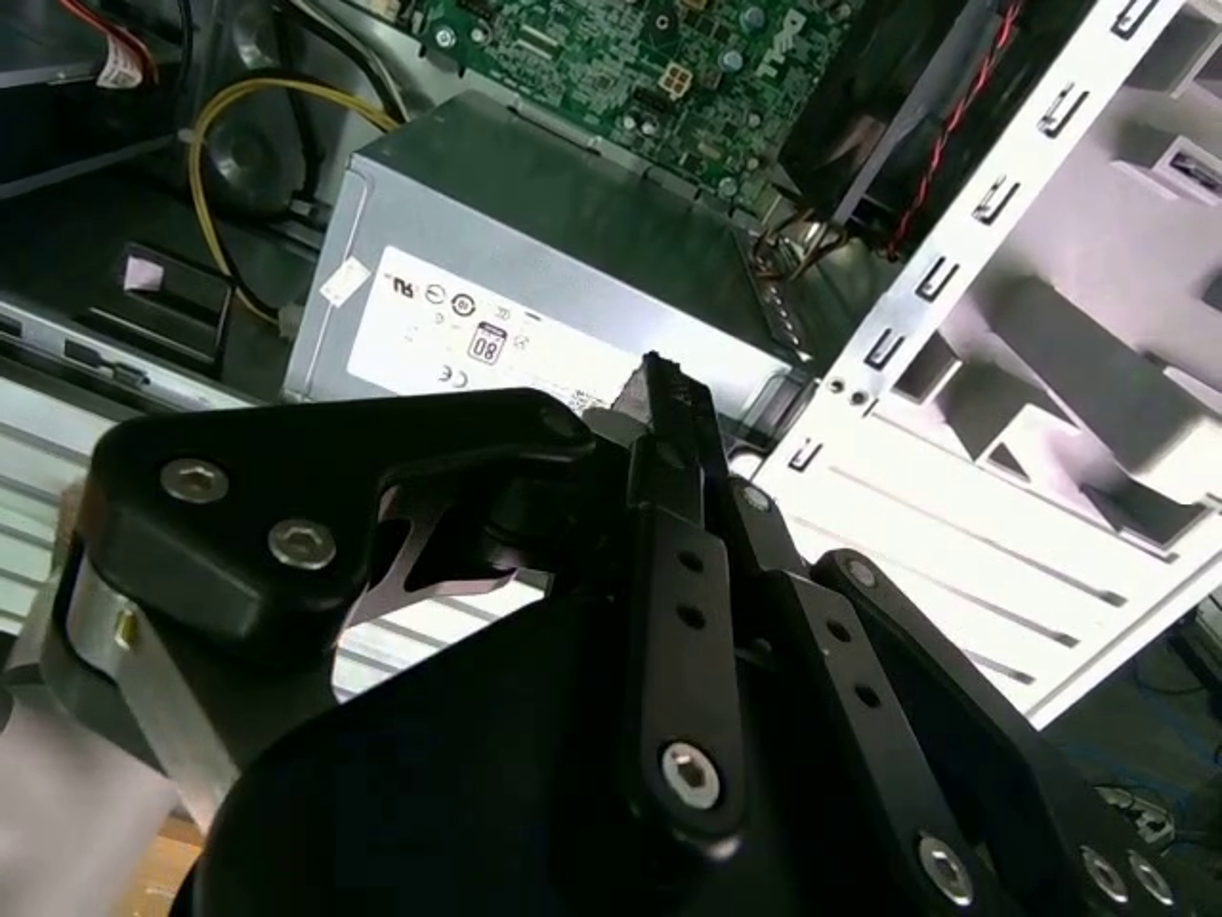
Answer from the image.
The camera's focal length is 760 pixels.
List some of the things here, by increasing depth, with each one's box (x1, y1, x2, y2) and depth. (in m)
red cable: [886, 0, 1023, 260]; 0.165 m
silver power supply unit: [284, 96, 798, 420]; 0.204 m
yellow cable: [187, 76, 399, 325]; 0.283 m
green circuit board: [393, 0, 865, 214]; 0.309 m
open metal computer case: [0, 0, 1222, 724]; 0.367 m

